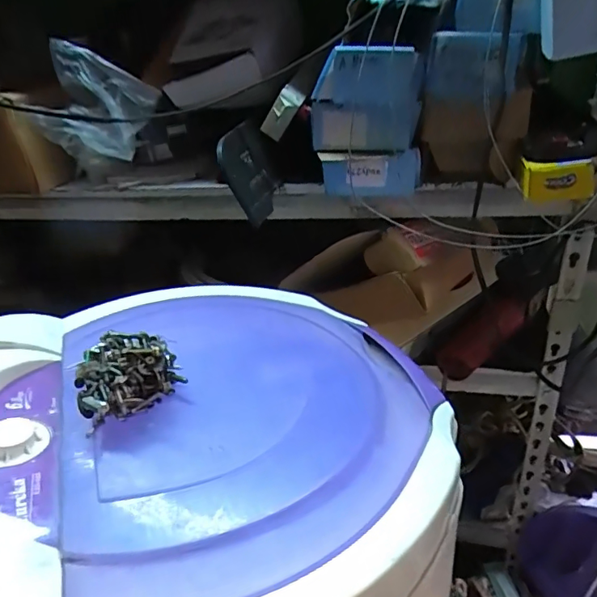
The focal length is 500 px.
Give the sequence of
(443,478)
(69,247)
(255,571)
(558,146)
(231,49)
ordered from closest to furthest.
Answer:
(255,571)
(443,478)
(558,146)
(231,49)
(69,247)

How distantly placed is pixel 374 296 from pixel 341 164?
174 millimetres

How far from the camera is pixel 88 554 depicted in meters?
0.284

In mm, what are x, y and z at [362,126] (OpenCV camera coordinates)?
(76, -203, 588)

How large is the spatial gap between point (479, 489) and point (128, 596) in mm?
819

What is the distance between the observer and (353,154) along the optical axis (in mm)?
565

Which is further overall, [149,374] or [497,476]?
[497,476]

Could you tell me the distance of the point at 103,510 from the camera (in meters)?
0.306

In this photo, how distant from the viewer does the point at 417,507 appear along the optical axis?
12.50 inches

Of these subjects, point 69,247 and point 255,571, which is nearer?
point 255,571

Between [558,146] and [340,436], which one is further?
[558,146]

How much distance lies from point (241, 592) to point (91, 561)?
8.8cm

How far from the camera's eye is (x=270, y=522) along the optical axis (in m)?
0.299

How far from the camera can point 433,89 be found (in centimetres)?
56.0

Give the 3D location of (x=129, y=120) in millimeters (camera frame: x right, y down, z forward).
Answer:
(-211, -221, 621)

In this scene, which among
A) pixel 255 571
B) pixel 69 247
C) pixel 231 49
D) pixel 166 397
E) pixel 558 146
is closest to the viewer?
pixel 255 571

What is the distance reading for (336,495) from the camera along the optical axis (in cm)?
32.0

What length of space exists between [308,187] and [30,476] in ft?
1.523

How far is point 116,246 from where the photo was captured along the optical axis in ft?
2.696

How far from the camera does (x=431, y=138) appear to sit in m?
0.591

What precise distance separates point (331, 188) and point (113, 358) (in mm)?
375

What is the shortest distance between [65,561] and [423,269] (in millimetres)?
498

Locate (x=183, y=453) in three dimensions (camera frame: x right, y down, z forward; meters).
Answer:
(-0.079, 0.106, 0.343)
